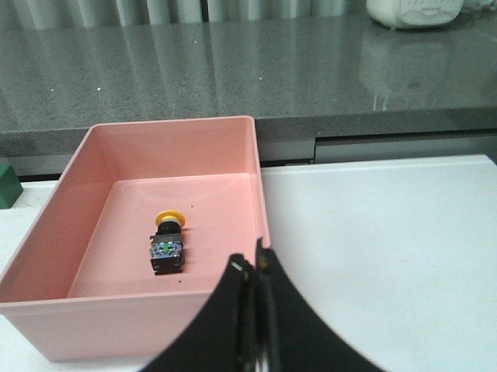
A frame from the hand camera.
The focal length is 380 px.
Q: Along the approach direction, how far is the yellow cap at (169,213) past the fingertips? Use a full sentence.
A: Counting only the direction the gripper points, the yellow cap at (169,213) is ahead of the jaw tips by 34.9 cm.
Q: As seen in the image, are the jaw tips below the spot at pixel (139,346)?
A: No.
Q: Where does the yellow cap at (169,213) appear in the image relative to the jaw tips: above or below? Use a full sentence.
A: In the image, the yellow cap at (169,213) is above the jaw tips.
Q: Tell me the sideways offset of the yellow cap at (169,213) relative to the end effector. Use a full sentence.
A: Lining my fingers up with the yellow cap at (169,213) takes a sideways move of 10.5 cm left.
